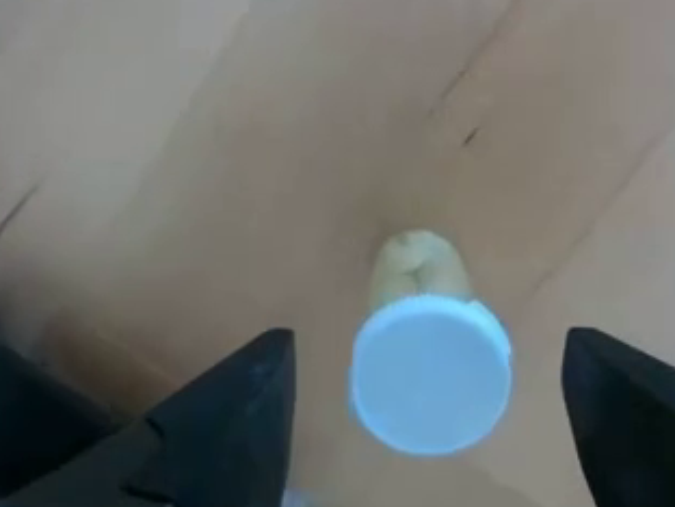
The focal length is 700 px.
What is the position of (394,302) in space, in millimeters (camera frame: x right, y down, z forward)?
(9, 7, 109)

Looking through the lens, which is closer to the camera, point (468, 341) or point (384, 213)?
point (468, 341)

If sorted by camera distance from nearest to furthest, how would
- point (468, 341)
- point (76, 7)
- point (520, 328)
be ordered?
point (468, 341) < point (76, 7) < point (520, 328)

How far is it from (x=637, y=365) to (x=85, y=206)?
0.395ft

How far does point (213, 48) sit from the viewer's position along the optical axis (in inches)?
5.82

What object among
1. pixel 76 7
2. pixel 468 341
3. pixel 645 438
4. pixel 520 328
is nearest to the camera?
pixel 645 438

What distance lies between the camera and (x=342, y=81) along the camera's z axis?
15.0cm

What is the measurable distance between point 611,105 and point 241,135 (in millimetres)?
82

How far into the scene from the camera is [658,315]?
0.17 meters

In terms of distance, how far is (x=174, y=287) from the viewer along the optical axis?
0.16m

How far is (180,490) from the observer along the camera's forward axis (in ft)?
0.20

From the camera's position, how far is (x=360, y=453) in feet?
0.58

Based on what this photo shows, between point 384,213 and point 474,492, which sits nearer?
point 384,213

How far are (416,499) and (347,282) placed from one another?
6.3 cm

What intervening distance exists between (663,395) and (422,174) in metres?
0.09

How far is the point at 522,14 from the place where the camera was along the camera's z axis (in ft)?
0.48

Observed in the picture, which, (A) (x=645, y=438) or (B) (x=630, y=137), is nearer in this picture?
(A) (x=645, y=438)

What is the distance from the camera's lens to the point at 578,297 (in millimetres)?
166

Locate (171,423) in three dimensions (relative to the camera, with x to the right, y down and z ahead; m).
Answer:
(-0.017, 0.017, 0.073)

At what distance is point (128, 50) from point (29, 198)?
0.04 meters

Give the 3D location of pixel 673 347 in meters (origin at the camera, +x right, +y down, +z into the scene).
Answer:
(0.083, 0.023, 0.170)

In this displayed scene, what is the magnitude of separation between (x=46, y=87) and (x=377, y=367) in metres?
0.10

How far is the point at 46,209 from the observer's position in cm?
15.8
